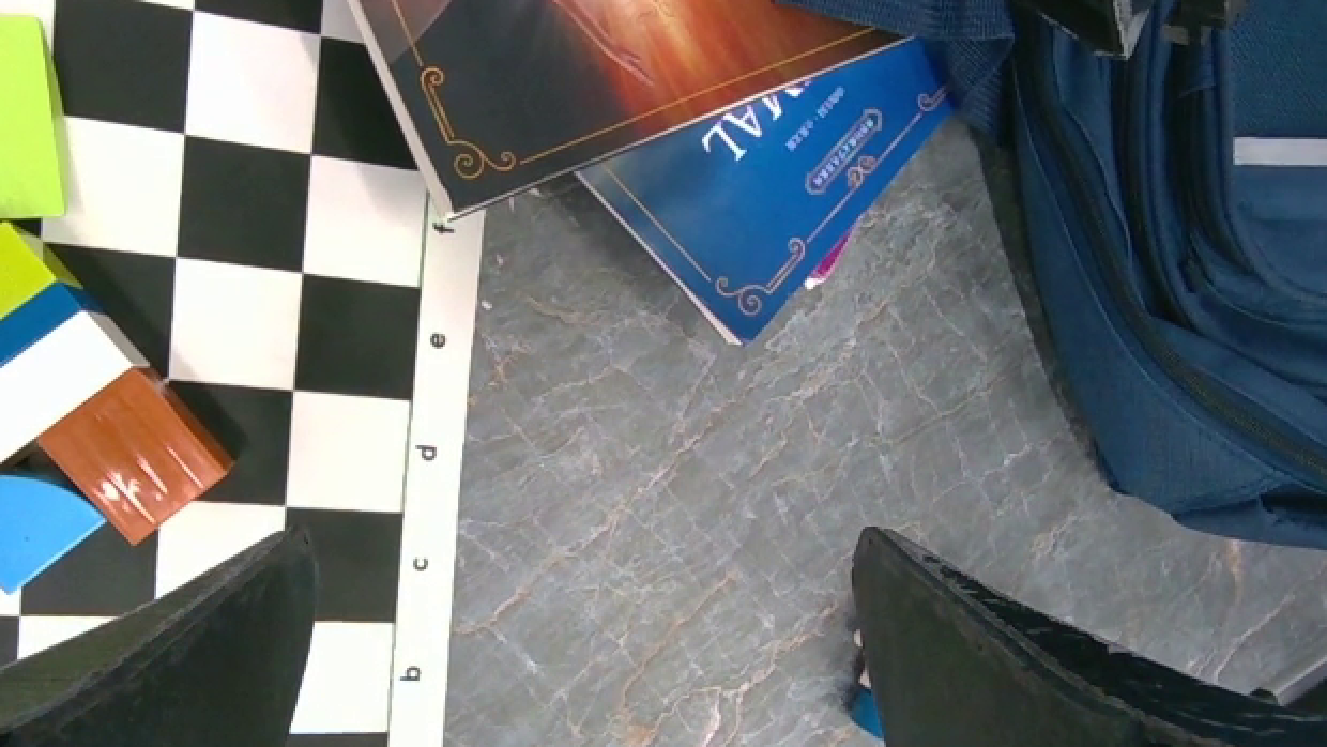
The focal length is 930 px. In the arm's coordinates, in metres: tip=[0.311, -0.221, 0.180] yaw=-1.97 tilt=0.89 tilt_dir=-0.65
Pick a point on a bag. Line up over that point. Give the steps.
Bag: at (1253, 165)
Going straight down, the gripper lands at: (446, 476)
Gap right in the image ≈ 0.268 m
Gap up in the image ≈ 0.103 m
Image right, in the arm's axes = (cos(yaw), sin(yaw)) = (cos(-1.97), sin(-1.97)) = (-0.389, -0.921)
Image up, in the arm's axes = (-sin(yaw), cos(yaw)) = (0.921, -0.389)
Move = gap right * image right + gap up * image up = 0.268 * (-0.389, -0.921) + 0.103 * (0.921, -0.389) = (-0.009, -0.287) m
New position = tip + move = (0.311, -0.221) + (-0.009, -0.287) = (0.302, -0.508) m
Length of the move = sqrt((-0.009)^2 + (-0.287)^2) = 0.287 m
Lined up to begin with (within 0.02 m)? 0.287 >= 0.02, so no
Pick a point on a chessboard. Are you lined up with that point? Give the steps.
Chessboard: at (257, 251)
Going straight down, the gripper lands at: (446, 476)
Gap right in the image ≈ -0.058 m
Gap up in the image ≈ 0.072 m
Image right, in the arm's axes = (cos(yaw), sin(yaw)) = (cos(-1.97), sin(-1.97)) = (-0.389, -0.921)
Image up, in the arm's axes = (-sin(yaw), cos(yaw)) = (0.921, -0.389)
Move = gap right * image right + gap up * image up = -0.058 * (-0.389, -0.921) + 0.072 * (0.921, -0.389) = (0.089, 0.025) m
New position = tip + move = (0.311, -0.221) + (0.089, 0.025) = (0.400, -0.196) m
Length of the move = sqrt(0.089^2 + 0.025^2) = 0.092 m
Lined up (within 0.02 m)? 0.092 >= 0.02, so no
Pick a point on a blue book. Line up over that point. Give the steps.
Blue book: at (737, 195)
Going straight down, the gripper lands at: (446, 476)
Gap right in the image ≈ 0.090 m
Gap up in the image ≈ 0.090 m
Image right, in the arm's axes = (cos(yaw), sin(yaw)) = (cos(-1.97), sin(-1.97)) = (-0.389, -0.921)
Image up, in the arm's axes = (-sin(yaw), cos(yaw)) = (0.921, -0.389)
Move = gap right * image right + gap up * image up = 0.090 * (-0.389, -0.921) + 0.090 * (0.921, -0.389) = (0.048, -0.118) m
New position = tip + move = (0.311, -0.221) + (0.048, -0.118) = (0.359, -0.339) m
Length of the move = sqrt(0.048^2 + (-0.118)^2) = 0.127 m
Lined up to begin with (within 0.02 m)? 0.127 >= 0.02, so no
